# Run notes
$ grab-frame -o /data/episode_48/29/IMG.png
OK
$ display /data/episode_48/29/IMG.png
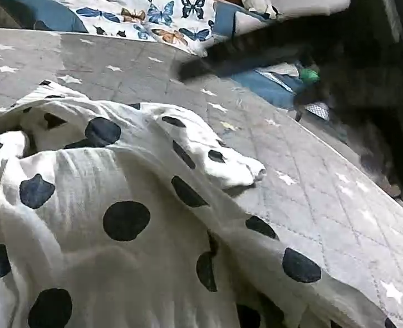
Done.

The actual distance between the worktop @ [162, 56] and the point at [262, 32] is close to 47.2 centimetres.
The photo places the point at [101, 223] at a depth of 16.6 centimetres.
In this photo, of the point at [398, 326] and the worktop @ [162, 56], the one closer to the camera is the point at [398, 326].
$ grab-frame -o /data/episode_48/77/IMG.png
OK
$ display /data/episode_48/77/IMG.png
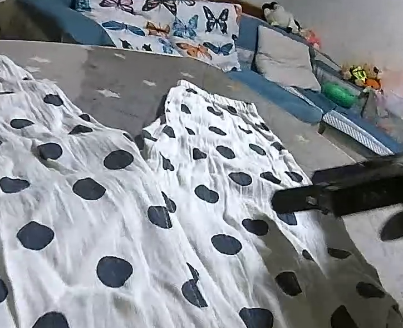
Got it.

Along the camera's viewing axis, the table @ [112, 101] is 45.1 centimetres out.
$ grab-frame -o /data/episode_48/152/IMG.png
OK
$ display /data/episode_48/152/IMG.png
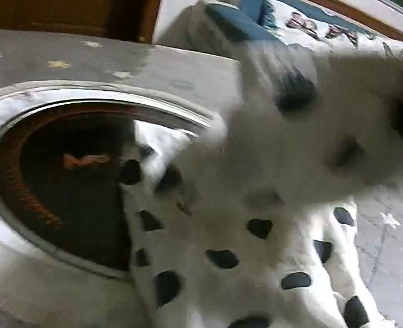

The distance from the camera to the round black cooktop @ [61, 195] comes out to 26.9 centimetres.
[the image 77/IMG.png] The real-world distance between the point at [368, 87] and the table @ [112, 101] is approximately 297.1 centimetres.
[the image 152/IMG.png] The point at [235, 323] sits 19.1 centimetres from the camera.
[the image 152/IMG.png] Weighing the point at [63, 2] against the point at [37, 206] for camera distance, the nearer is the point at [37, 206].
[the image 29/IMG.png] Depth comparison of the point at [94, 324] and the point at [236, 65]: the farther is the point at [236, 65].
